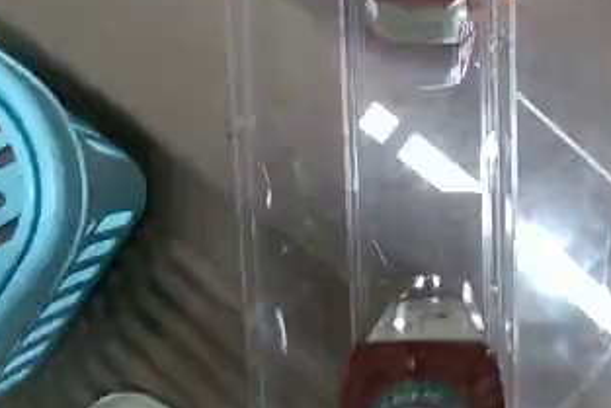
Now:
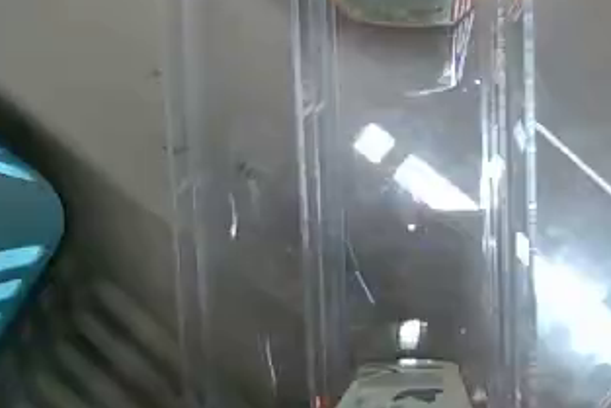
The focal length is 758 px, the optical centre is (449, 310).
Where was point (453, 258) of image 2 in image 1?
[458, 228]
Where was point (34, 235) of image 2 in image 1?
[128, 202]
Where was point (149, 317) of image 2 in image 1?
[214, 270]
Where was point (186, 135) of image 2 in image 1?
[245, 124]
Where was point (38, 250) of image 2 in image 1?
[129, 214]
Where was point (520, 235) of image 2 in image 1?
[511, 206]
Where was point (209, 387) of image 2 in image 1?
[262, 327]
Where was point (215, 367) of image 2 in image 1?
[267, 311]
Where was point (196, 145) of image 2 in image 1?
[252, 132]
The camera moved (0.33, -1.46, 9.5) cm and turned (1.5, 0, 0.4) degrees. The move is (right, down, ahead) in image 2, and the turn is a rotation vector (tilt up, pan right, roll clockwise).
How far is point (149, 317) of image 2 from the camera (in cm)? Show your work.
In image 1: (214, 270)
Lens distortion: small
Corrected for the turn = (214, 270) rotated by (-1.5, 0, -0.4) degrees = (214, 292)
Disparity in x = 214 - 149 = 65 px
Pixels from centre = 214 - 449 = -235 px
Depth = (focal length * move right - pixels from centre * move ahead) / disparity = (758 * 0.33 - (-235) * 9.5) / 65 = (250.14 - (-2232.5)) / 65 = 2482.64 / 65 = 38.2 cm
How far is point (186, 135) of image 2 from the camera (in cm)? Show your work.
In image 1: (245, 124)
Lens distortion: small
Corrected for the turn = (245, 124) rotated by (-1.5, 0, -0.4) degrees = (245, 146)
Disparity in x = 245 - 186 = 59 px
Pixels from centre = 245 - 449 = -204 px
Depth = (focal length * move right - pixels from centre * move ahead) / disparity = (758 * 0.33 - (-204) * 9.5) / 59 = (250.14 - (-1938)) / 59 = 2188.14 / 59 = 37.1 cm
